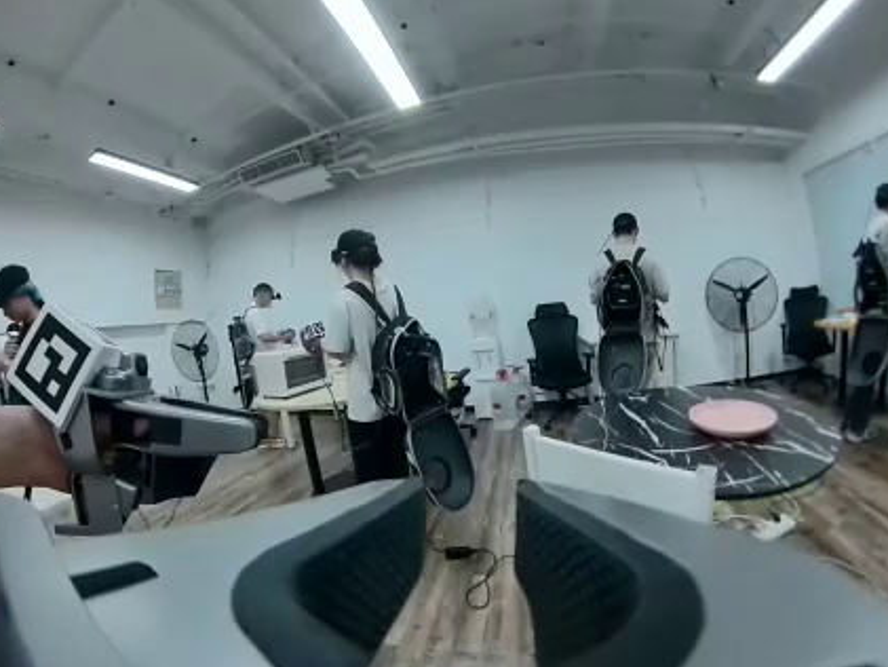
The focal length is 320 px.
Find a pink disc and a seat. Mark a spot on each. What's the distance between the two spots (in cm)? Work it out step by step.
Pink disc: at (735, 421), depth ≈ 70.8 cm
Seat: at (560, 368), depth ≈ 306.9 cm
Offset in the image plane ≈ 23.5 cm
Depth offset = 306.9 - 70.8 = 236.1 cm
Straight-line distance = sqrt(offset in the image plane^2 + depth offset^2) = sqrt(23.5^2 + 236.1^2) = 237.3 cm
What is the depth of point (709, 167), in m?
2.85
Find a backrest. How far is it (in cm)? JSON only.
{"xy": [673, 490], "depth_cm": 38.3}
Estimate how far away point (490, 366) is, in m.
3.20
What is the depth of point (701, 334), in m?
2.98
